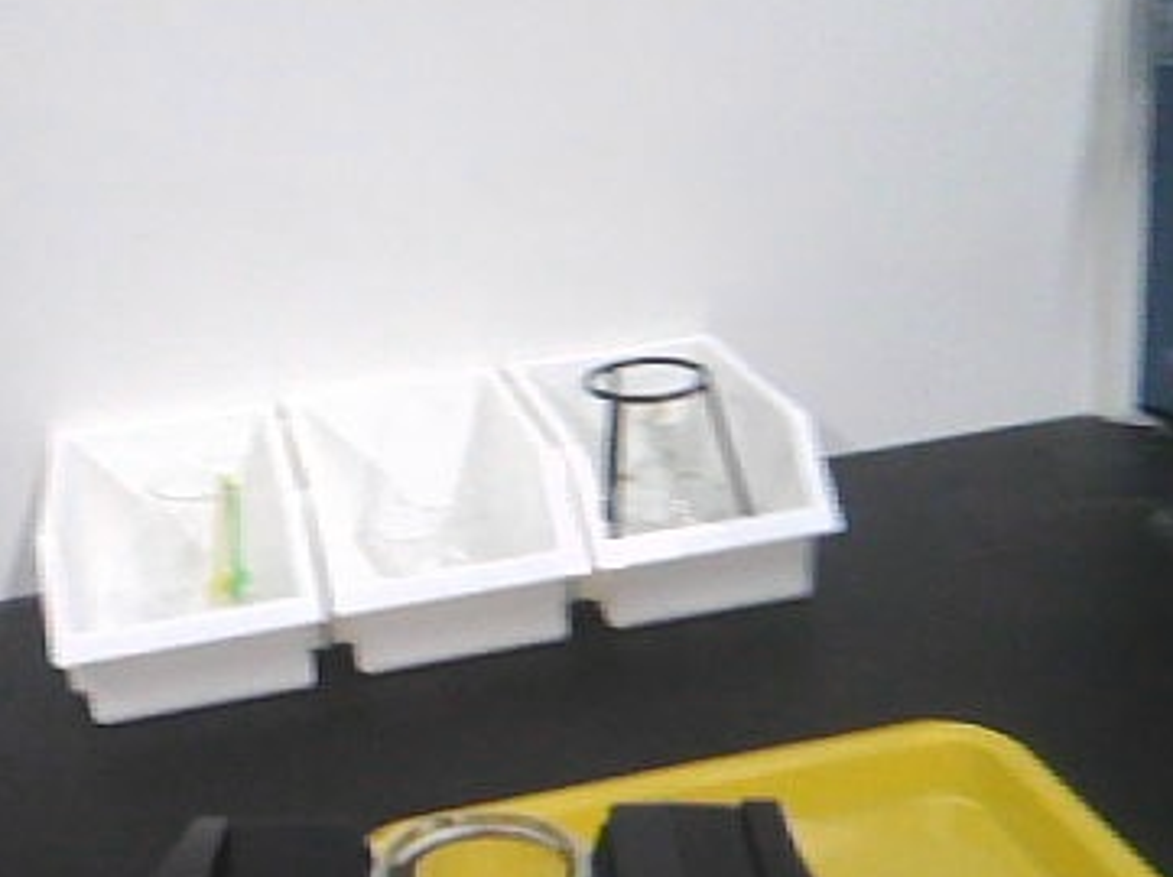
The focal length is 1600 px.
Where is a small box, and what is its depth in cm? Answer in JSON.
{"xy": [177, 583], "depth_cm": 104.8}
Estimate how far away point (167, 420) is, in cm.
107.3
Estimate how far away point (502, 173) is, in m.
1.065
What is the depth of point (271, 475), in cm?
97.1
